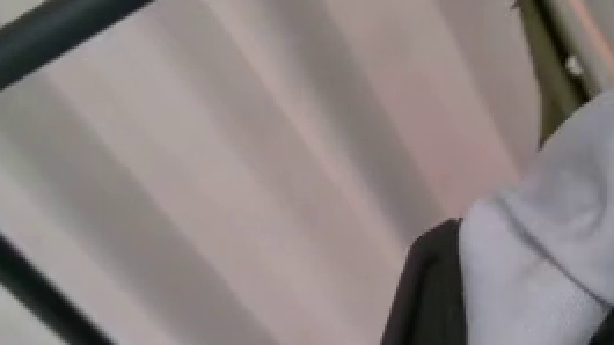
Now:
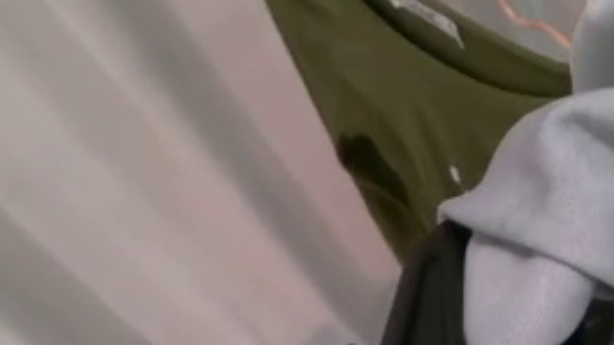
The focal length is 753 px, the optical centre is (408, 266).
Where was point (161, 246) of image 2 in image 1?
[294, 246]
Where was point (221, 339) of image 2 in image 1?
[340, 339]
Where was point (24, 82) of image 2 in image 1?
[187, 81]
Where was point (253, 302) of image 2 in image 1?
[376, 307]
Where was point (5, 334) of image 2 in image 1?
[145, 317]
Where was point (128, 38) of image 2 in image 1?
[287, 45]
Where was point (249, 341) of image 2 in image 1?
[367, 344]
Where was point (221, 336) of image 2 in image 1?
[341, 337]
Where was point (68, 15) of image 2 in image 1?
[234, 20]
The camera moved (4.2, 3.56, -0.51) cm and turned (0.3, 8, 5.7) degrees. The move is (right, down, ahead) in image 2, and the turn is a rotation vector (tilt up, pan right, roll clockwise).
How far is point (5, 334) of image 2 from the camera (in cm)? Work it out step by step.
Match in image 1: (145, 317)
Lens distortion: small
Corrected for the turn = (145, 317) rotated by (-0.3, -8, -5.7) degrees = (27, 357)
Parallax in y = 357 - 334 = 23 px
Pixels from centre = 357 - 266 = 91 px
Depth = (focal length × move down - pixels from centre × move ahead) / parallax = (753 × 3.56 - 91 × (-0.51)) / 23 = (2680.68 - (-46.41)) / 23 = 2727.09 / 23 = 118.6 cm
